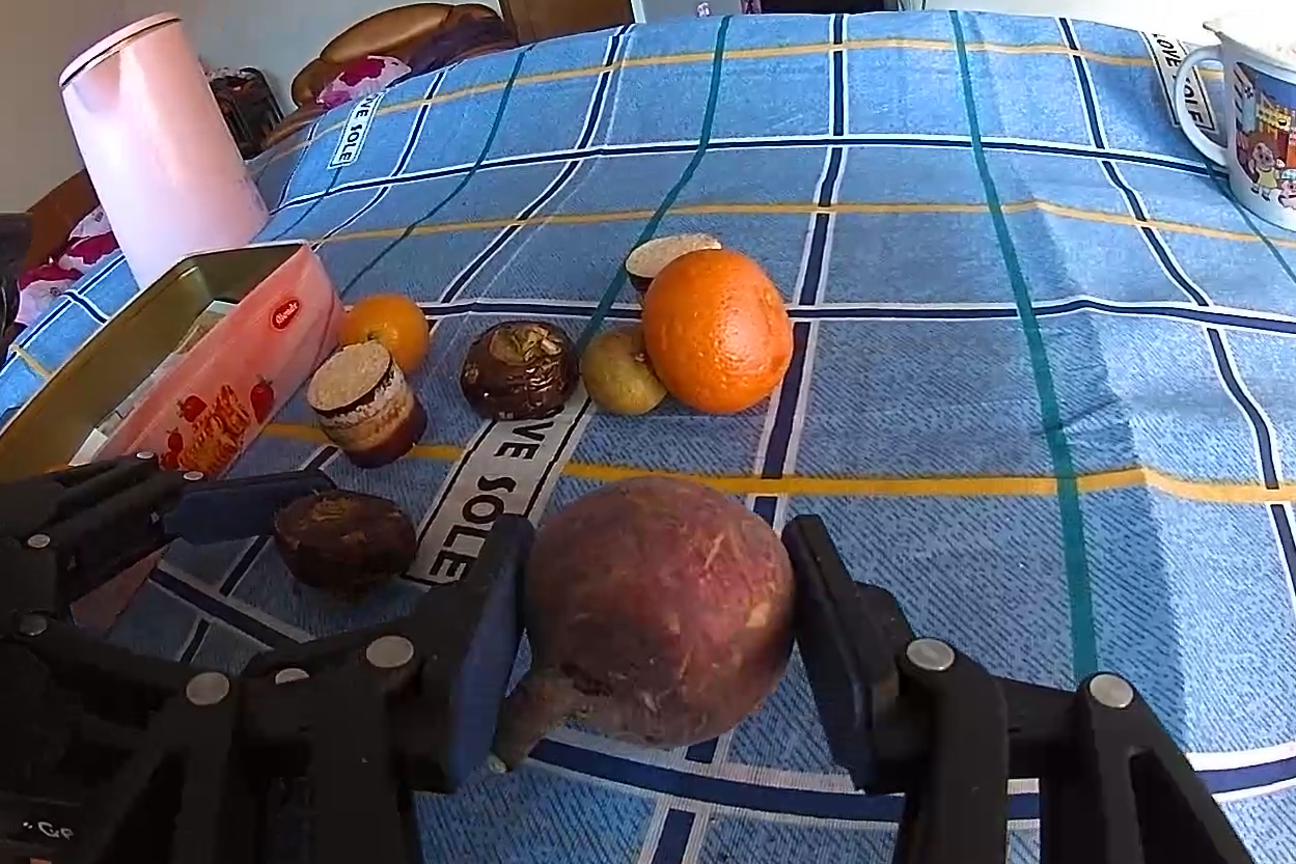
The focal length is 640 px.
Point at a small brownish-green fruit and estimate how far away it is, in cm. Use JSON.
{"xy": [621, 378], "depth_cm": 18.4}
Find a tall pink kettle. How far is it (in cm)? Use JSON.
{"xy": [165, 167], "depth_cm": 36.5}
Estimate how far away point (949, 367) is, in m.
0.180
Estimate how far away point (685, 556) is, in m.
0.089
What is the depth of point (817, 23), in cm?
36.1
